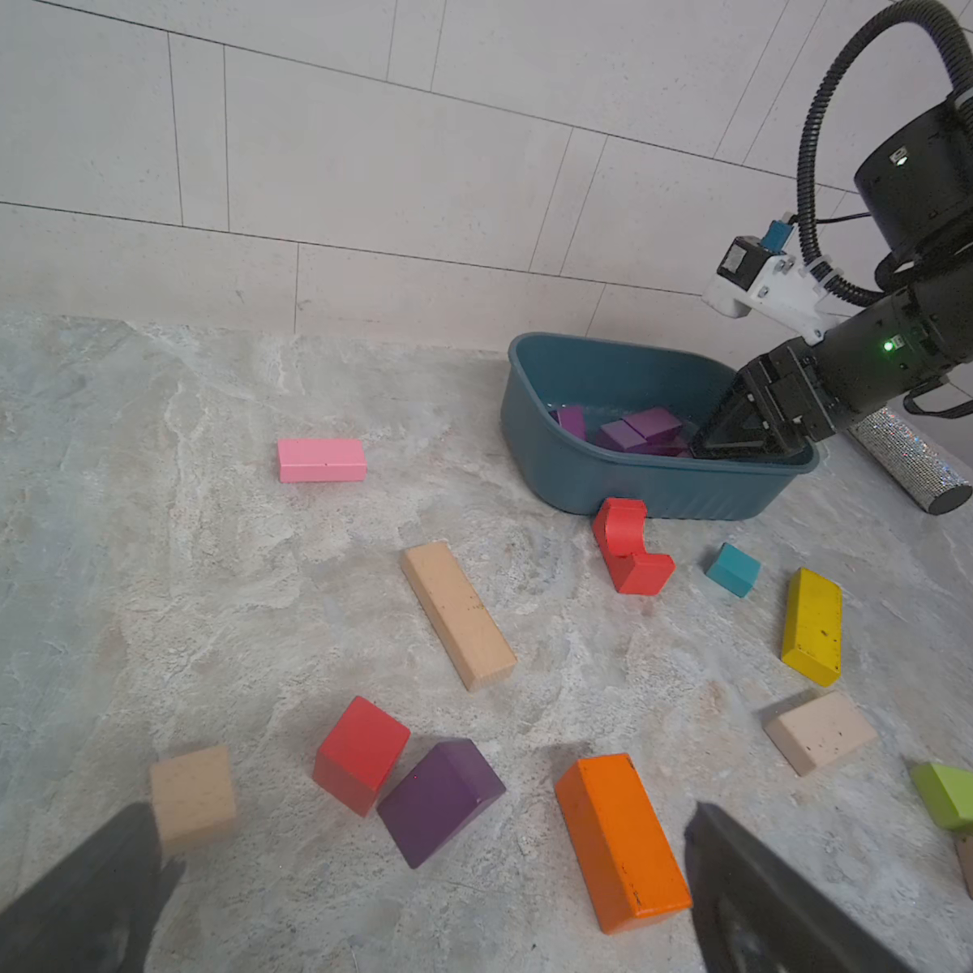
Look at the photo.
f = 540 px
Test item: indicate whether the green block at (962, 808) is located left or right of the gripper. right
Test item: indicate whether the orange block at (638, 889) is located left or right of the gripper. right
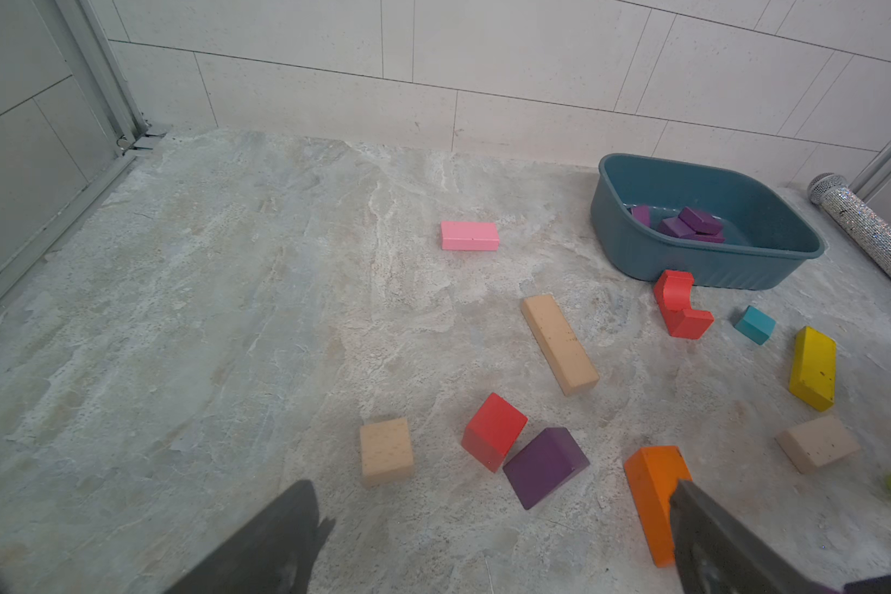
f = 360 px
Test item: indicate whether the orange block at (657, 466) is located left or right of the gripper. right
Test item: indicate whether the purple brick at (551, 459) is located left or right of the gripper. right
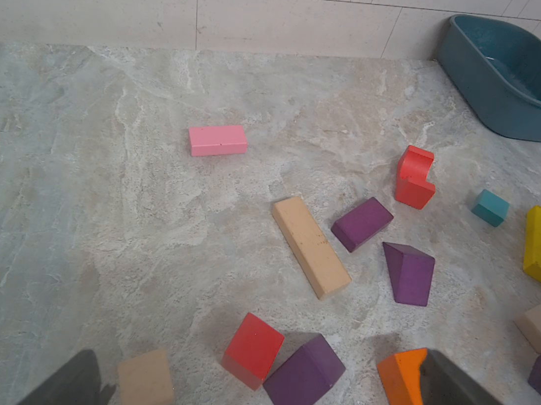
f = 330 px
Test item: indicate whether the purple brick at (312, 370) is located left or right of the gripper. right
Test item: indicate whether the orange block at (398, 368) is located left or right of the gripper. right
